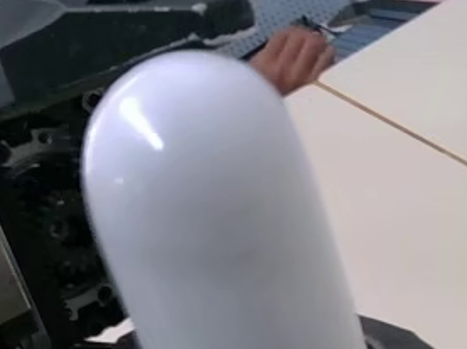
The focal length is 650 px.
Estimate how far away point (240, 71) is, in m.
0.064
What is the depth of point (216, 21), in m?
0.086
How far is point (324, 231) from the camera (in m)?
0.064
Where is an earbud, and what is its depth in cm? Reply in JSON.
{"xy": [206, 209], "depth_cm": 5.9}
